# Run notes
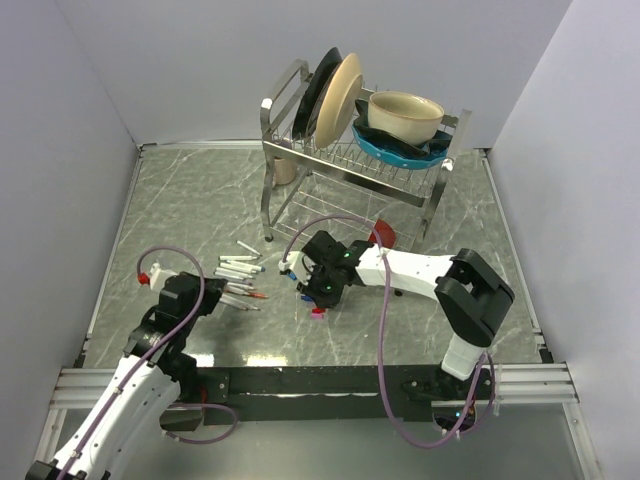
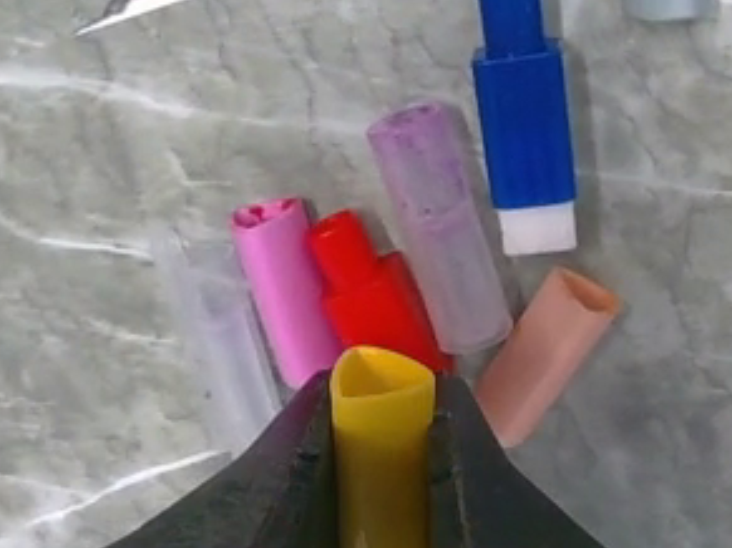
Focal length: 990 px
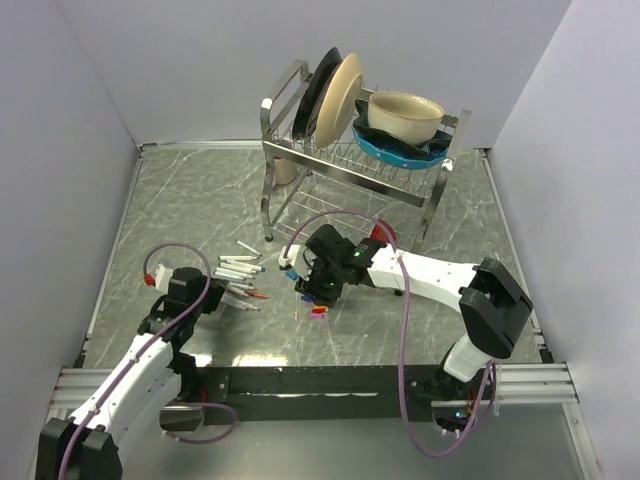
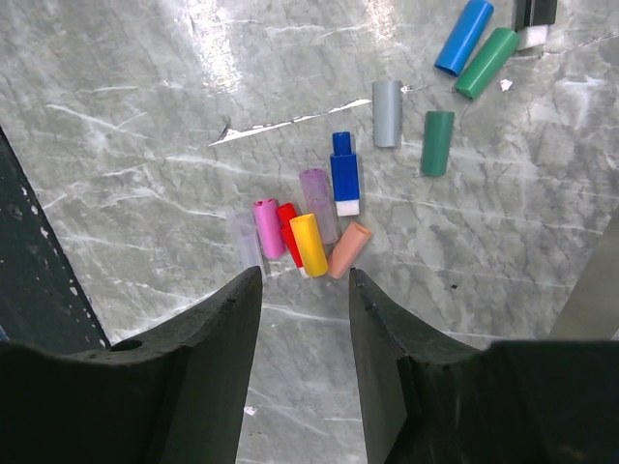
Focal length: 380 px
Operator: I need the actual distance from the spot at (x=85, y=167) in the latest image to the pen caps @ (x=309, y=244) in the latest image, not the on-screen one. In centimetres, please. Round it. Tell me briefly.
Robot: Around 13 centimetres.
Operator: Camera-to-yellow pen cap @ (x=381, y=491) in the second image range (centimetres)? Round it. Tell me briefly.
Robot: Maybe 12 centimetres.
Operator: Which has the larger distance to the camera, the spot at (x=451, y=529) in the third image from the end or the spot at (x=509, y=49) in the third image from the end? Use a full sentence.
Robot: The spot at (x=509, y=49) in the third image from the end sits farther back.
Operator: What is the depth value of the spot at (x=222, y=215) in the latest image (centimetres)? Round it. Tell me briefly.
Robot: Looks like 21 centimetres.
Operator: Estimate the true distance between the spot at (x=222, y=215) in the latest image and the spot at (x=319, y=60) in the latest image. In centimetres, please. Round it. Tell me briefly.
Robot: Close to 9 centimetres.
